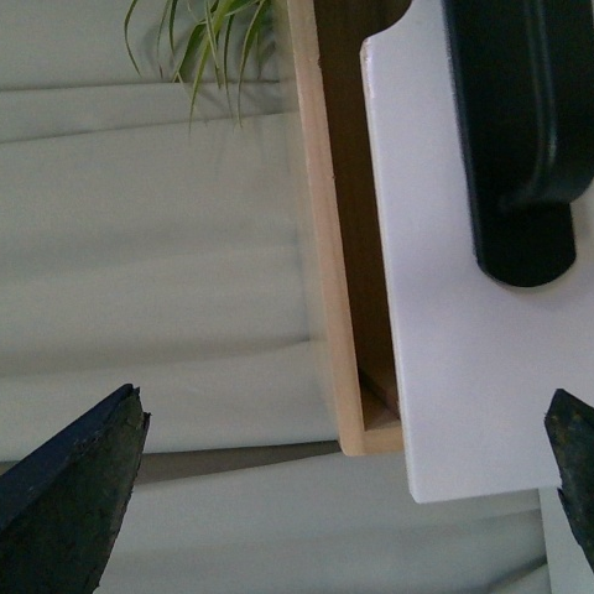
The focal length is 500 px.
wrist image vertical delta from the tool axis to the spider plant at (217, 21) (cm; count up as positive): 7
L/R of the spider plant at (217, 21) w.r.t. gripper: left
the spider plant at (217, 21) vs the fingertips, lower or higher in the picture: higher
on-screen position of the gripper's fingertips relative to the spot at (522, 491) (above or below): above
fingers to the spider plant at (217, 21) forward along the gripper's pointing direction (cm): 42
